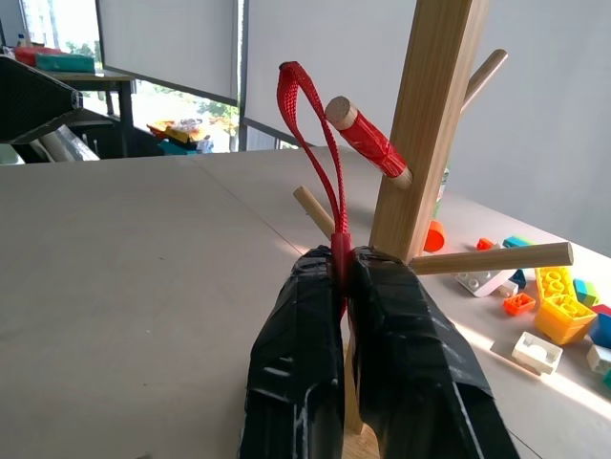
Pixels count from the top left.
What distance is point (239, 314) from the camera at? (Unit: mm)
329 mm
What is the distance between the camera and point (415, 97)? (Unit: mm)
150 mm
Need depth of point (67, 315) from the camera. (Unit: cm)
30.6 cm
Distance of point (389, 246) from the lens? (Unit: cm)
16.8 cm
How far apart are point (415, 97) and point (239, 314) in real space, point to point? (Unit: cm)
24.1 cm
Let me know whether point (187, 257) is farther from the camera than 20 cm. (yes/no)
yes
